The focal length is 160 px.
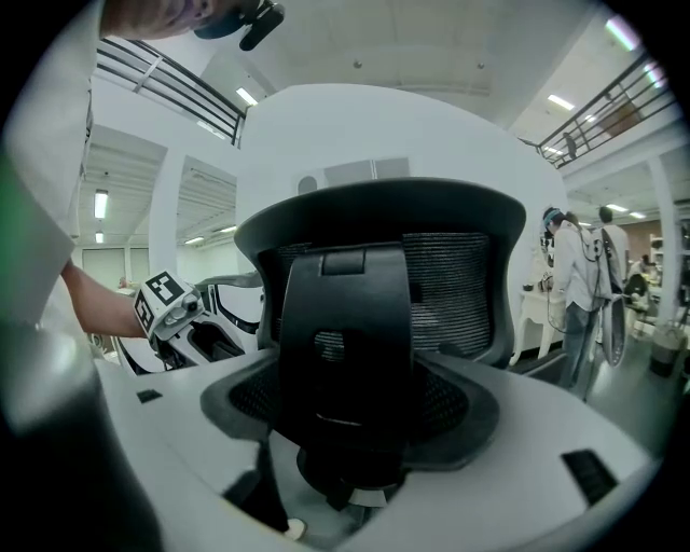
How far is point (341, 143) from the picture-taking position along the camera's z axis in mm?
1257

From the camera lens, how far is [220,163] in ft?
4.914

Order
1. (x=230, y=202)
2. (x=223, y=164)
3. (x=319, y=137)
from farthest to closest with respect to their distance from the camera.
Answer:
1. (x=230, y=202)
2. (x=223, y=164)
3. (x=319, y=137)

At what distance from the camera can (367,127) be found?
1.175 m

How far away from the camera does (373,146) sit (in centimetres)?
116.7

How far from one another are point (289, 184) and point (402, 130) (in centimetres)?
117.4

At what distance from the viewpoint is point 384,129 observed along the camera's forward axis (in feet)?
3.723

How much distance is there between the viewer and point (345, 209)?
0.352ft

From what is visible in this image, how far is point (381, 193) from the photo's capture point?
10.2 cm

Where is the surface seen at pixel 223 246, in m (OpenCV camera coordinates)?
(-4.033, -0.853, 4.611)

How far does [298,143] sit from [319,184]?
2.309ft

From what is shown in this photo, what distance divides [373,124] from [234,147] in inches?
74.83

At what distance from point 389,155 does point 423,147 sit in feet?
0.975

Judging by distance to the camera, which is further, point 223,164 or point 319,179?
point 223,164

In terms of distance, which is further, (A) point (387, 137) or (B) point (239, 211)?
(B) point (239, 211)

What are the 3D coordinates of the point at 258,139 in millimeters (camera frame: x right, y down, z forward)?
(-1137, -1724, 1611)

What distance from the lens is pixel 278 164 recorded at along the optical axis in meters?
1.512

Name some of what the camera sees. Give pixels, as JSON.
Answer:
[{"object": "person", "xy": [570, 290]}]
